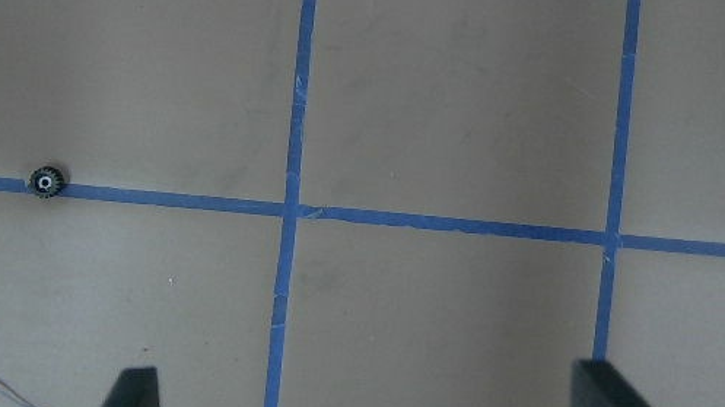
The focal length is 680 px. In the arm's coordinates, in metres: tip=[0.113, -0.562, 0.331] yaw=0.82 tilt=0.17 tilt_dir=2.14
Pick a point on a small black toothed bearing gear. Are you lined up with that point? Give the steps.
Small black toothed bearing gear: at (47, 181)
Where the gripper would land: (310, 239)
Gap right in the image: about -0.186 m
Gap up in the image: about 0.047 m
Image right, in the arm's axes = (cos(yaw), sin(yaw)) = (cos(0.82), sin(0.82)) = (0.682, 0.731)
Image up, in the arm's axes = (-sin(yaw), cos(yaw)) = (-0.731, 0.682)
Move = gap right * image right + gap up * image up = -0.186 * (0.682, 0.731) + 0.047 * (-0.731, 0.682) = (-0.161, -0.104) m
Goal = tip + move = (0.113, -0.562) + (-0.161, -0.104) = (-0.048, -0.666) m
Length of the move = sqrt((-0.161)^2 + (-0.104)^2) = 0.192 m
Lined up (within 0.02 m)? 0.192 >= 0.02, so no
